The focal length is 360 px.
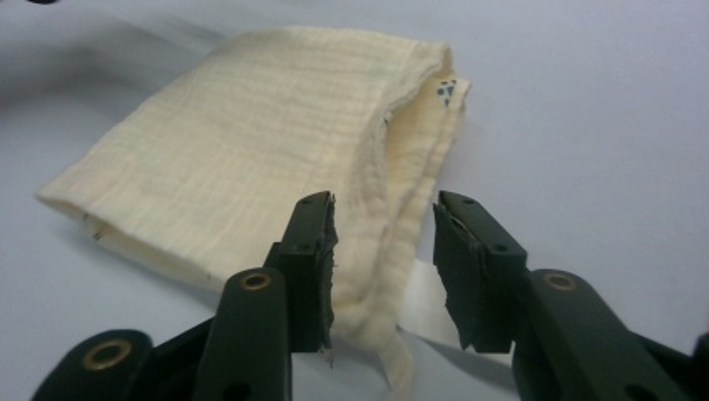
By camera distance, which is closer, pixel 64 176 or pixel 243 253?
pixel 243 253

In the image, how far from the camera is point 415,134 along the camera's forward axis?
0.550ft

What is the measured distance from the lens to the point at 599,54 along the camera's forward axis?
22.3 centimetres

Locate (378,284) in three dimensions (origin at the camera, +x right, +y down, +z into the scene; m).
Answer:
(0.009, 0.031, 0.133)

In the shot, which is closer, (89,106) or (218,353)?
(218,353)

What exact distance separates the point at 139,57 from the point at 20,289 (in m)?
0.16

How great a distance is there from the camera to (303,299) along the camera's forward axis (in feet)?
0.25

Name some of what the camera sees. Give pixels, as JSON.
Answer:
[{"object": "layered hem", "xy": [380, 251]}]

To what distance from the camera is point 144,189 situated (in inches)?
6.42

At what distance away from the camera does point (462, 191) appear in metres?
0.17

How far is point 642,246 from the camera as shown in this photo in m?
0.16

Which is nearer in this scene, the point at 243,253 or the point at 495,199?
the point at 243,253

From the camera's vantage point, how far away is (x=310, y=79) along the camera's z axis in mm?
186

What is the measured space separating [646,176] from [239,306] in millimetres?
198

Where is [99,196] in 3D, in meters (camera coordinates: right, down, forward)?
(-0.112, -0.002, 0.159)

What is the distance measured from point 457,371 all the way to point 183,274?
0.380 feet

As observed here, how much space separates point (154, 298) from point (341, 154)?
0.10 metres

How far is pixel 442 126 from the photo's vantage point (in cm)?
17.0
